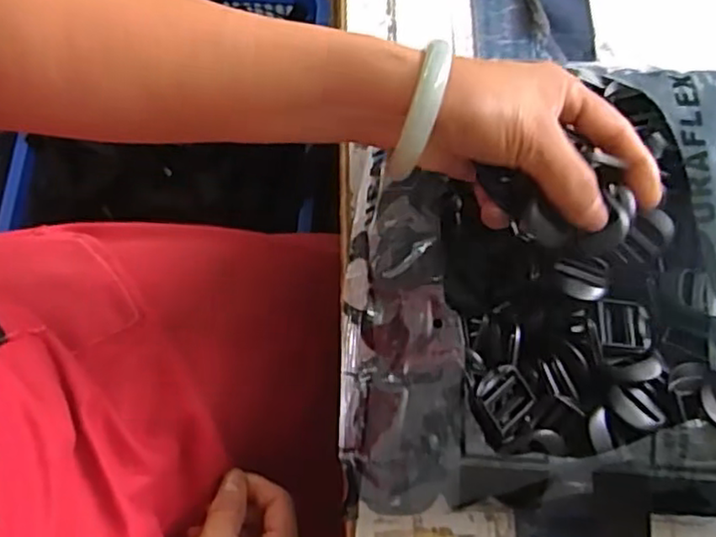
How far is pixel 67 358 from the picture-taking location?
37.9cm

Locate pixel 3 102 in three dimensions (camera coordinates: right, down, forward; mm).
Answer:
(-172, -81, 313)

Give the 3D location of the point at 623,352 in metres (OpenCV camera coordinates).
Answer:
(0.139, 0.044, 0.359)

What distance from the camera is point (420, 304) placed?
1.189 ft

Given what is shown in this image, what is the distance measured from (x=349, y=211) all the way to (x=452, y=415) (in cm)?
14.5

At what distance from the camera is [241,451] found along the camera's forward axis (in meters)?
0.438

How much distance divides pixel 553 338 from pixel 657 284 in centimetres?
6.9

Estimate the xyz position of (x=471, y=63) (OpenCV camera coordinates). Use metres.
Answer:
(0.054, -0.098, 0.323)

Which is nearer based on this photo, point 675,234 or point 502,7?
point 675,234

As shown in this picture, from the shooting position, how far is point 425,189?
1.302ft

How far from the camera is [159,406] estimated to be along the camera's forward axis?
0.403m

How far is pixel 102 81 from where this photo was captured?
0.308m

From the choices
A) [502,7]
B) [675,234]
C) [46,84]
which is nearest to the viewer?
[46,84]

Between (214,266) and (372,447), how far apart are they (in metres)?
0.178

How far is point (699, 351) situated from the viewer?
361 millimetres

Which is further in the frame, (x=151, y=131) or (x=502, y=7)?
(x=502, y=7)

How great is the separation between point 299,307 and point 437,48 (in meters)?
0.227

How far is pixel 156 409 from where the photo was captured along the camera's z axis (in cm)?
40.2

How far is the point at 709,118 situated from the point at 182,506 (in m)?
0.383

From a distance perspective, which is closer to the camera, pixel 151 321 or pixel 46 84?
pixel 46 84

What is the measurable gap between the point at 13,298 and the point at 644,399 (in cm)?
36.9

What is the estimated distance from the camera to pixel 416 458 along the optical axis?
0.341 meters

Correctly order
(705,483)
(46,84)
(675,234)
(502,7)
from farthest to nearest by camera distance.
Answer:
(502,7) > (675,234) > (705,483) > (46,84)
